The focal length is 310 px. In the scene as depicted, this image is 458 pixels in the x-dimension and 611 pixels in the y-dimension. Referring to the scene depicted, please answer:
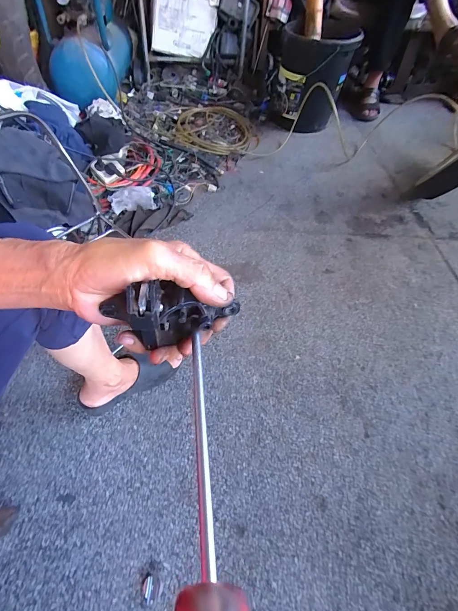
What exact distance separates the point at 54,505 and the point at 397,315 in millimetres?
879

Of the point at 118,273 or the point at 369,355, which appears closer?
the point at 118,273

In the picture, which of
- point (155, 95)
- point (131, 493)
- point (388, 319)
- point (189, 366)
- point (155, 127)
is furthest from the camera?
point (155, 95)

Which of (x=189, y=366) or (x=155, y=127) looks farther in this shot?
(x=155, y=127)

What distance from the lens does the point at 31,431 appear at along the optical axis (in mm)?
594

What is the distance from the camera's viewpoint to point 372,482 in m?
0.621

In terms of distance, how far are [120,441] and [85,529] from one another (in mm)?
149

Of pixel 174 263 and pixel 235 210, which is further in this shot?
pixel 235 210

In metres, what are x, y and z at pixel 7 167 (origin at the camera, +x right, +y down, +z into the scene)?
(-0.577, -0.357, 0.722)

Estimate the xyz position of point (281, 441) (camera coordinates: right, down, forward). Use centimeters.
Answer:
(9.6, 27.2, 64.5)

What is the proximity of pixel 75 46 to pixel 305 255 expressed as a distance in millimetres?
1168

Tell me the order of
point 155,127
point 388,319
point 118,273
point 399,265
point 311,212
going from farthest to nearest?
point 155,127 > point 311,212 > point 399,265 > point 388,319 > point 118,273

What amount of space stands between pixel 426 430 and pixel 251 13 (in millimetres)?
1703

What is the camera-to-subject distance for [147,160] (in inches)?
41.14

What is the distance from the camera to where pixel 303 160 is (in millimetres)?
1311

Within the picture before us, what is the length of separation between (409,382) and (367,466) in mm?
228

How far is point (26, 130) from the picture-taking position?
2.545ft

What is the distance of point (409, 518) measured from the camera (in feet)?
1.941

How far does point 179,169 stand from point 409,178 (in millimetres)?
863

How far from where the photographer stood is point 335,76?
1.217m

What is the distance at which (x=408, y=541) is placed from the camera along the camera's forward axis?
1.875 ft

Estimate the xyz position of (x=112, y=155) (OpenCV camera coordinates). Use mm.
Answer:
(-405, -511, 992)

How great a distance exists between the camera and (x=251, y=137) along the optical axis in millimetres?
1395
